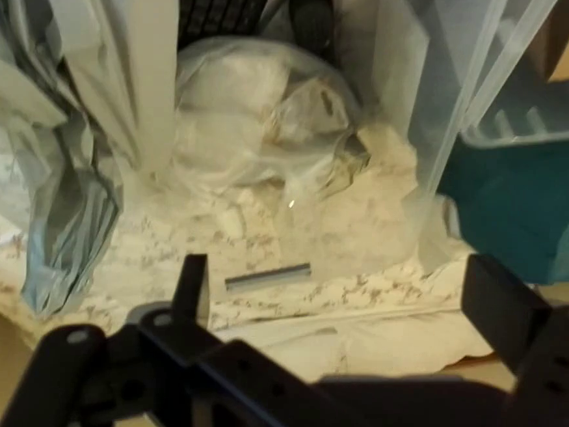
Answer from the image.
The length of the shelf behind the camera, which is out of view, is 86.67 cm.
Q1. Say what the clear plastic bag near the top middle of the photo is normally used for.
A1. Holding or storing things

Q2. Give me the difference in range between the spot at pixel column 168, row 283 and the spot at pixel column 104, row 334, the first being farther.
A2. 83.2 cm

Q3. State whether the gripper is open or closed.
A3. The gripper is open, with a wide gap between its jaws.

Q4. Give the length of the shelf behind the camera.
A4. The shelf behind the camera is 86.67 cm long.

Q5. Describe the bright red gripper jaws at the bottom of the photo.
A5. The gripper jaws at the bottom are black, not red.

